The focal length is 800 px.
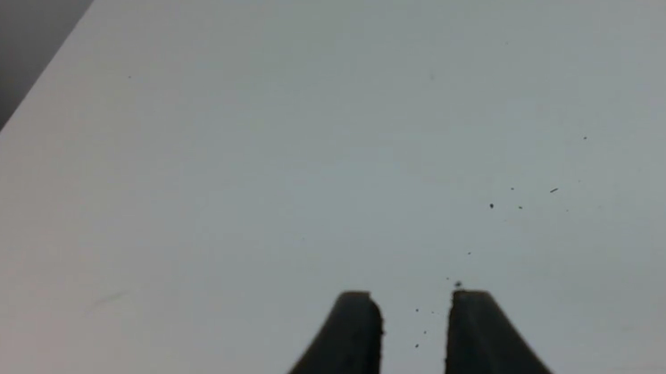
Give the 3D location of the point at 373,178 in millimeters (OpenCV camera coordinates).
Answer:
(17, -3, 339)

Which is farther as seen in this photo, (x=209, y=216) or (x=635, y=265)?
(x=209, y=216)

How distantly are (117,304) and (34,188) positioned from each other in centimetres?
9.6

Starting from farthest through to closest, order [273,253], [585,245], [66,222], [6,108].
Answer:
1. [6,108]
2. [66,222]
3. [273,253]
4. [585,245]

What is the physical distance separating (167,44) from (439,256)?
0.745ft

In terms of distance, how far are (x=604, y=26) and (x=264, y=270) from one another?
201 millimetres

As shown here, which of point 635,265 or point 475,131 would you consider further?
point 475,131

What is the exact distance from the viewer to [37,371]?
0.31 metres

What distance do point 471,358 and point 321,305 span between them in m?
0.21

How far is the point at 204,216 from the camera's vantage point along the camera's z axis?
348mm

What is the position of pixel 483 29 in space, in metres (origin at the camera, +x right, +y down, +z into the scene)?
(0.075, -0.079, 0.397)

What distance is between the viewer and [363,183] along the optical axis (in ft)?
1.11

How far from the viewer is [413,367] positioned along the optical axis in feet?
0.89

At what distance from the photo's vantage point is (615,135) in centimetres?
32.5

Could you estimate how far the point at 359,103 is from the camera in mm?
379

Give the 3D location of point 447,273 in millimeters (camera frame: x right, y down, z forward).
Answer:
(42, 32, 295)

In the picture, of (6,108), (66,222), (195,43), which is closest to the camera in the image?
(66,222)

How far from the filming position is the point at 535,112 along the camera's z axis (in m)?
0.35

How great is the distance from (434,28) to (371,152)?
0.305ft

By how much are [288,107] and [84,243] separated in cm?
10.9

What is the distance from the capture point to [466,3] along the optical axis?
0.42m

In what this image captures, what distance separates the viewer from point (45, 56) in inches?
27.33

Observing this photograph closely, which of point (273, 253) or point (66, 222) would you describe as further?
point (66, 222)
